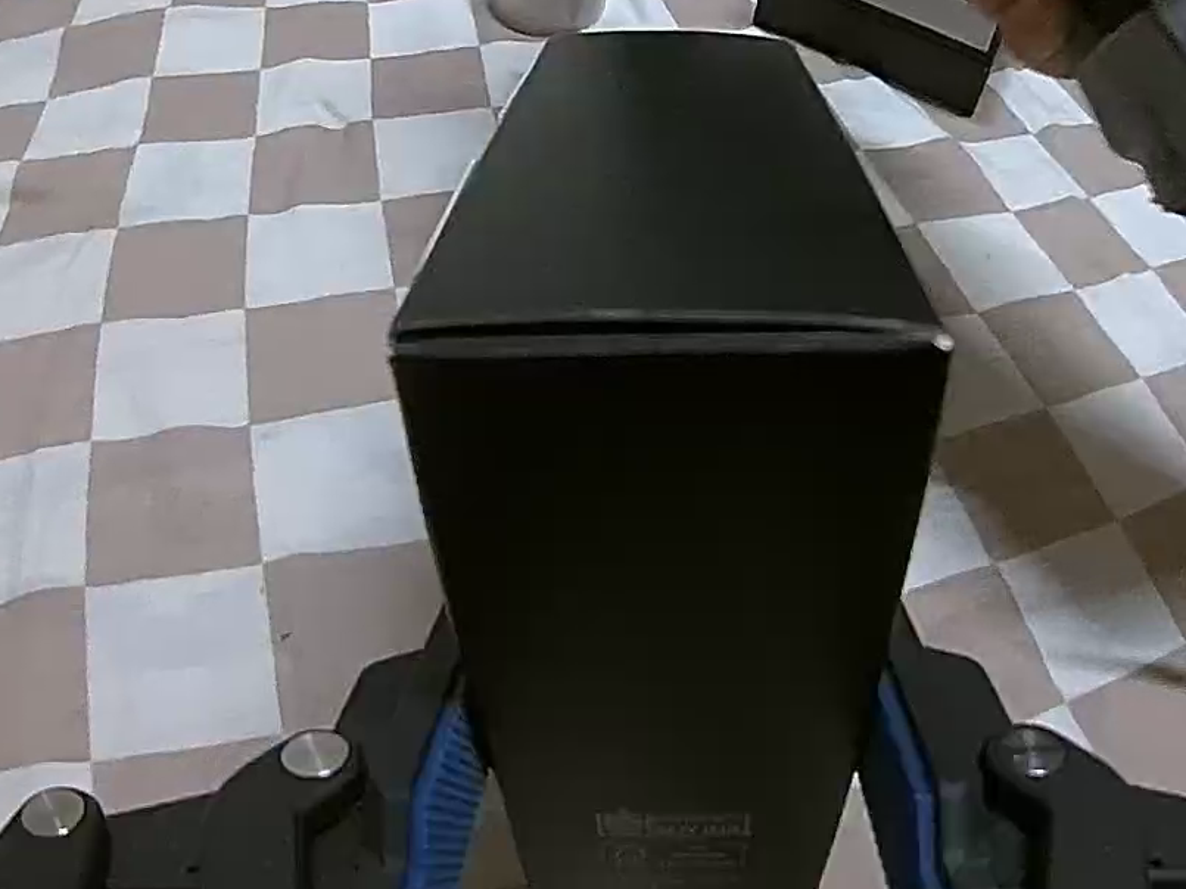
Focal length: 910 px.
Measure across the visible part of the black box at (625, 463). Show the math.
Actual size ≈ 4.3 cm
Endpoints: (412, 458), (926, 472)
Size in the image = √((926 - 412)² + (472 - 458)²) = 514 px
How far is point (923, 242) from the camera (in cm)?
27.0
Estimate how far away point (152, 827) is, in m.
0.068
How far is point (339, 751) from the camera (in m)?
0.077
